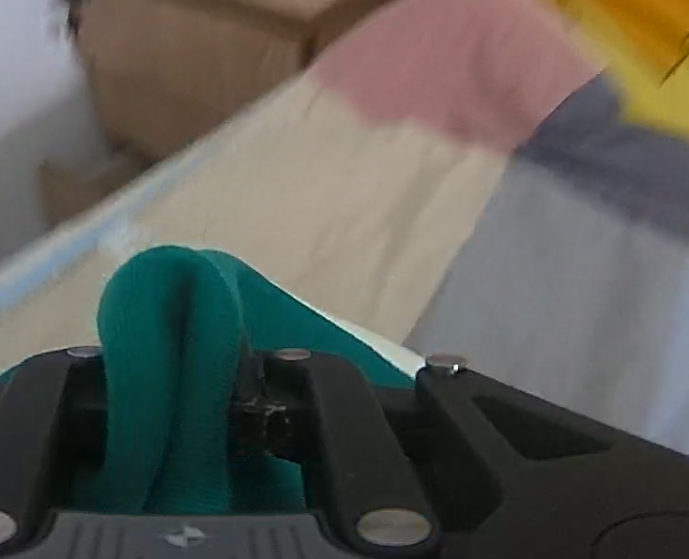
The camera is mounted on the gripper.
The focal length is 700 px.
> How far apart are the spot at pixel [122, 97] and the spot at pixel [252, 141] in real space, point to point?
55.5 cm
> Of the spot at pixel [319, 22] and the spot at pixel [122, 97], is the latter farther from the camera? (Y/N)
Y
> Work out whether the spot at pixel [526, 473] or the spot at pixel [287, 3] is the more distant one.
The spot at pixel [287, 3]
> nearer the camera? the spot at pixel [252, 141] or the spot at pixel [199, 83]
The spot at pixel [252, 141]
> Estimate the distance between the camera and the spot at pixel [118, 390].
9.9 cm
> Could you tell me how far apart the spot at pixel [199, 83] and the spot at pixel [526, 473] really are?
91.1 cm
